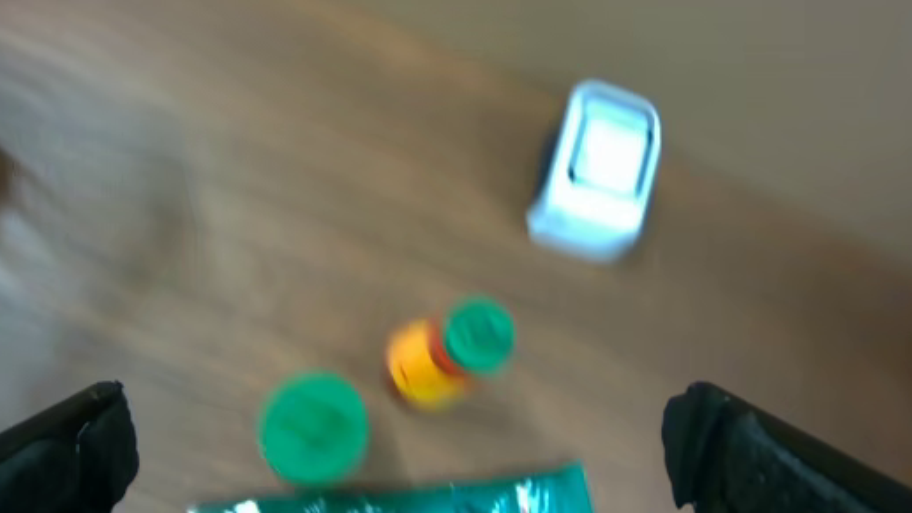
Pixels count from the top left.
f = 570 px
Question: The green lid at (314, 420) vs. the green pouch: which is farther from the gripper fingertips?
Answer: the green pouch

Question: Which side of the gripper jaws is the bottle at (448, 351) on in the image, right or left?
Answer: right

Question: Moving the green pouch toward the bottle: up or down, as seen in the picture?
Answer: up

